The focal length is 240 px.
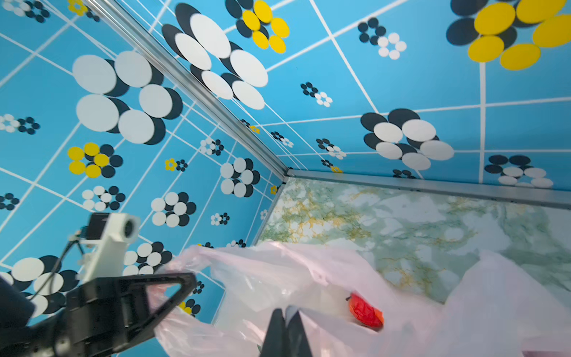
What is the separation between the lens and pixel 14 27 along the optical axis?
46.9 centimetres

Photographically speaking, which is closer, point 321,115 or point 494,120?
point 494,120

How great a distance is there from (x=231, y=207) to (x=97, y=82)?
1.514 feet

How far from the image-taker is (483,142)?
1.305 ft

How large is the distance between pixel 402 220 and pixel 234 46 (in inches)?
18.77

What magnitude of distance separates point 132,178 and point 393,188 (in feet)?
2.106

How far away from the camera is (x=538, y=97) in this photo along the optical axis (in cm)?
30.5

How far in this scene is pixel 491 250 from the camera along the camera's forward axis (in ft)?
1.277

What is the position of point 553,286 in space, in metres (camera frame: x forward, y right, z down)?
(0.328, 0.359, 0.137)

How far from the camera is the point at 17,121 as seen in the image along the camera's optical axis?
47.7 centimetres

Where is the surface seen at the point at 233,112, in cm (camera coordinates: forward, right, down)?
(72.8, -15.5, -18.7)

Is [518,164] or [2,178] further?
[2,178]

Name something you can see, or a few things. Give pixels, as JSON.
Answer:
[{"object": "red fruit", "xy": [365, 312]}]

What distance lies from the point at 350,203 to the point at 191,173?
45.5 centimetres

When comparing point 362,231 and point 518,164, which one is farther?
point 362,231

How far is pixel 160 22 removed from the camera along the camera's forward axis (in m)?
0.535

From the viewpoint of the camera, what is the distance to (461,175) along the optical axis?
48.4cm

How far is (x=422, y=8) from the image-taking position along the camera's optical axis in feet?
0.942
